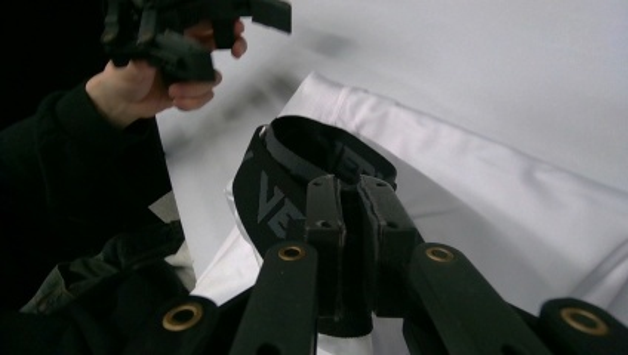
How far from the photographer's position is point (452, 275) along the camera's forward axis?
0.061 m

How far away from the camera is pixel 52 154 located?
0.335 m

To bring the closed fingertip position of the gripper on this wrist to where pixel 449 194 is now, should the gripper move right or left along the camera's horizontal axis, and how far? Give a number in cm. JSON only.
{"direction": "right", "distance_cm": 6.4}

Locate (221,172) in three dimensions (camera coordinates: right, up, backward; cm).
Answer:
(-9.0, 0.5, -31.5)

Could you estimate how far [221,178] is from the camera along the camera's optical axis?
31.0 centimetres

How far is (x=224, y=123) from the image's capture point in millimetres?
362

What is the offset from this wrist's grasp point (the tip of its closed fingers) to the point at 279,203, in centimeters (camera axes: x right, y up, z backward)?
(-2.3, -0.4, -1.7)

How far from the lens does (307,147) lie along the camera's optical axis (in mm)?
189

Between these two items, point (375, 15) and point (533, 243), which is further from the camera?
point (375, 15)

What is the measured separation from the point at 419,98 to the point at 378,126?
0.115 feet

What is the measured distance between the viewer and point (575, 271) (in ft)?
0.415

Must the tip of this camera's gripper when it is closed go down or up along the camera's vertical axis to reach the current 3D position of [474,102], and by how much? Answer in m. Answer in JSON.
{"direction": "up", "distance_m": 0.051}

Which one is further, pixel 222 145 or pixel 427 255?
pixel 222 145

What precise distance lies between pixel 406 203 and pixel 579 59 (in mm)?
118

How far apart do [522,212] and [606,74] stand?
83 millimetres

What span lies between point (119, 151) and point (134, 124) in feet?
0.131

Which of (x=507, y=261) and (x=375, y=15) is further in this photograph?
(x=375, y=15)

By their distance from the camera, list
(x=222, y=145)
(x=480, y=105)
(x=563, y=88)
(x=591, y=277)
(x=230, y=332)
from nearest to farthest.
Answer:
1. (x=230, y=332)
2. (x=591, y=277)
3. (x=563, y=88)
4. (x=480, y=105)
5. (x=222, y=145)

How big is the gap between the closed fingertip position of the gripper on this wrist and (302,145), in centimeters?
8.2

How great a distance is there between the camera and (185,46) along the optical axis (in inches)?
7.88

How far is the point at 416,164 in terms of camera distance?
192 millimetres

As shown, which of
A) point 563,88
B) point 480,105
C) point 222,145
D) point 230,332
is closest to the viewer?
point 230,332

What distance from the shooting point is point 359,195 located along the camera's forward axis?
98 millimetres

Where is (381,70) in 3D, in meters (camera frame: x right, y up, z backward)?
(0.053, 0.085, -0.253)

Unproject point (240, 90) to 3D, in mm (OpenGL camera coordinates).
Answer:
(-86, 102, -380)

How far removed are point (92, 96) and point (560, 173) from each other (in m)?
0.374

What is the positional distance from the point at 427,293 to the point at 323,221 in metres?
0.029
